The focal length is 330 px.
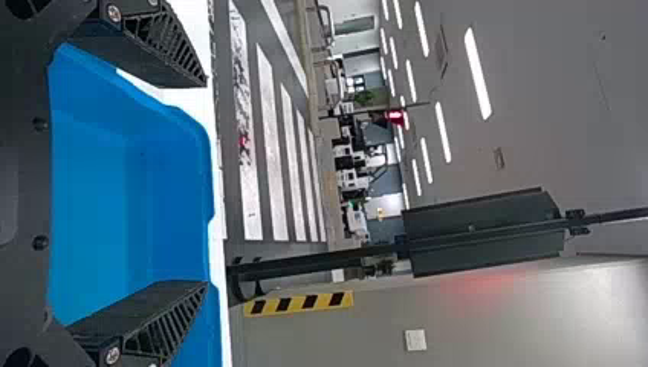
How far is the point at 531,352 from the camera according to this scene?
2045mm

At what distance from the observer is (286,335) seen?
2303mm

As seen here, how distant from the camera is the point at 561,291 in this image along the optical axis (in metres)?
2.072

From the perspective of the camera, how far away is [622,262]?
81.19 inches

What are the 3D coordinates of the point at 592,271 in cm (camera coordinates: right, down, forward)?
(164.8, 56.1, 206.0)

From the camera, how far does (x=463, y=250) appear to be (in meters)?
1.594

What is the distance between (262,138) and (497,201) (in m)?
2.386

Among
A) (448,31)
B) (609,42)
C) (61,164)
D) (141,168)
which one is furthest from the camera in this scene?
(448,31)

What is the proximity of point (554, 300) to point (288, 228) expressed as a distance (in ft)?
8.683

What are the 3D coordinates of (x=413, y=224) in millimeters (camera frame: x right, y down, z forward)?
(420, 210, 1655)

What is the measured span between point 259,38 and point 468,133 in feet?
11.328

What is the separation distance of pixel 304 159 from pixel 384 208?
440.6 cm

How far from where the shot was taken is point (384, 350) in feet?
7.150

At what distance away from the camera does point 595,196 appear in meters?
2.600

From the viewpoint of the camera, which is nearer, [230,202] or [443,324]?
[443,324]

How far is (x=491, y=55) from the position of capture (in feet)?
13.416

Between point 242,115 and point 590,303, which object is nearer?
point 590,303

